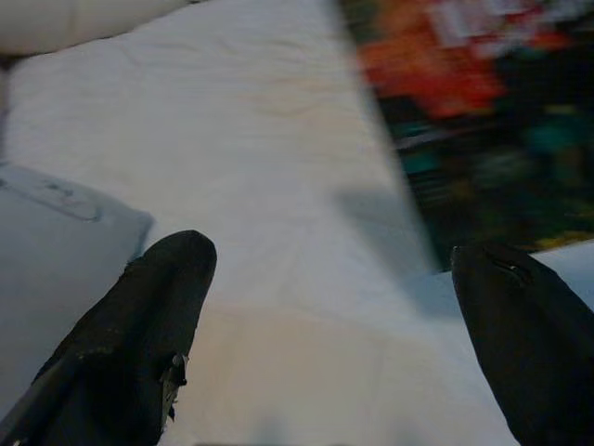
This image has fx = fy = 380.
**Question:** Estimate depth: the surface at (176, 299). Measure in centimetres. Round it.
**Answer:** 8 cm

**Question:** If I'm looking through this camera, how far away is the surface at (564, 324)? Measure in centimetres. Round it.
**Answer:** 6 cm

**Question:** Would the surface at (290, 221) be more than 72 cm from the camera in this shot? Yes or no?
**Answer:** No

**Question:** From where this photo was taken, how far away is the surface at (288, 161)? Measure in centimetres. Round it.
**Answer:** 47 cm

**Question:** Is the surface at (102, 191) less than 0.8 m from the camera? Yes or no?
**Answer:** Yes

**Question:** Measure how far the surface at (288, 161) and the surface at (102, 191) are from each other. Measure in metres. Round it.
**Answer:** 0.24 m

